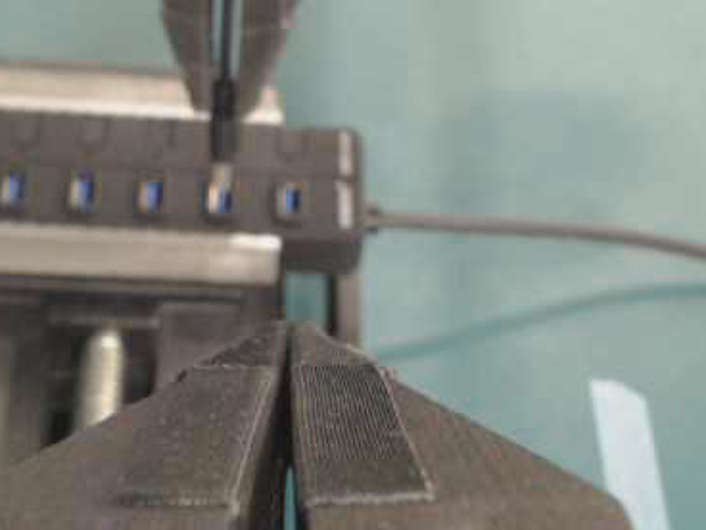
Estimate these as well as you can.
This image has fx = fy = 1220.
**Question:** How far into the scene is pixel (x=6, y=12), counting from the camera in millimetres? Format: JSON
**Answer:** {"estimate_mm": 473}

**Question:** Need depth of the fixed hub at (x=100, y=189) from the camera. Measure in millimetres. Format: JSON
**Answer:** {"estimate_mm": 365}

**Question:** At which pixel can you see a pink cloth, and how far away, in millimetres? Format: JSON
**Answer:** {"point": null, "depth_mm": null}

